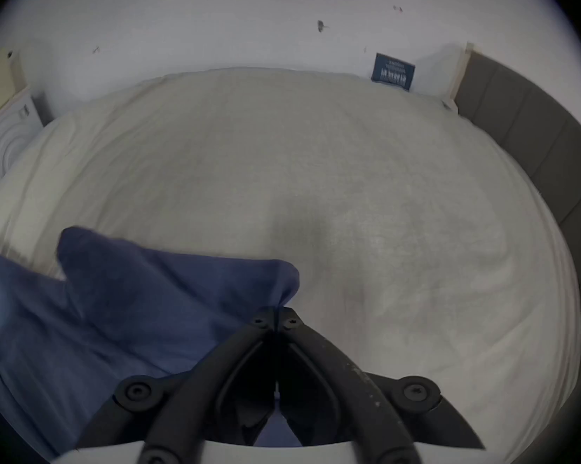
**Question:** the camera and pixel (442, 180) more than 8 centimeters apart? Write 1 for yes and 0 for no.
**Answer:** 1

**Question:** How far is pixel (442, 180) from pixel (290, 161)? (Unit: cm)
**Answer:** 18.8

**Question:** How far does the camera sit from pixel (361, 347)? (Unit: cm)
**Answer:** 10.1

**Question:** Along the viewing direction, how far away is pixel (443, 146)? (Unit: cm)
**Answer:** 25.1

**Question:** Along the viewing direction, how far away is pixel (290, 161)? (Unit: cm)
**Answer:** 18.2

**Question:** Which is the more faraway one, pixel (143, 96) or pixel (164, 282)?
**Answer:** pixel (143, 96)

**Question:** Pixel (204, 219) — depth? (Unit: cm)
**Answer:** 13.9

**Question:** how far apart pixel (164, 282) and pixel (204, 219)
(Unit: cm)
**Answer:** 5.4

